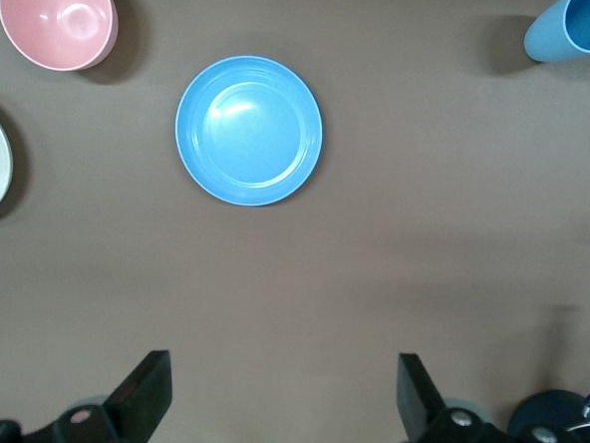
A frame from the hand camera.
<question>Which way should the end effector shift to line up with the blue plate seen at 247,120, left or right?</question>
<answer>I'm going with left.</answer>
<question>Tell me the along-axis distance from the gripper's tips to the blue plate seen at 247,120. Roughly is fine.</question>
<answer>Close to 15 inches.</answer>
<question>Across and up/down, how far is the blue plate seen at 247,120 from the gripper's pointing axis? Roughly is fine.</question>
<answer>Shift 3 inches to the left and 6 inches up.</answer>
